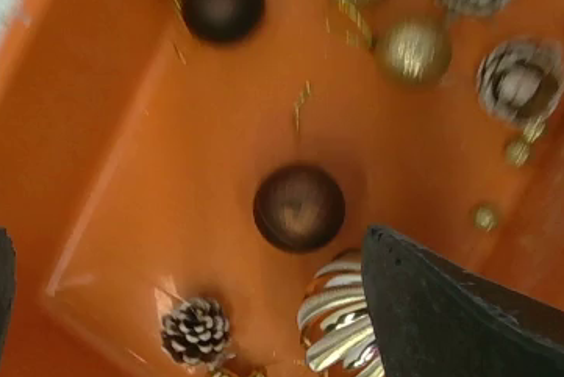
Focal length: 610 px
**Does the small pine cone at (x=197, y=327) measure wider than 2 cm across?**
yes

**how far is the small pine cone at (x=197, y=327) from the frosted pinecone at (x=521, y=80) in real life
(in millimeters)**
about 202 mm

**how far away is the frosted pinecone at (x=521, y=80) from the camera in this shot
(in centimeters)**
about 29.1 cm

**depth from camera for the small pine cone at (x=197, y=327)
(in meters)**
about 0.323 m

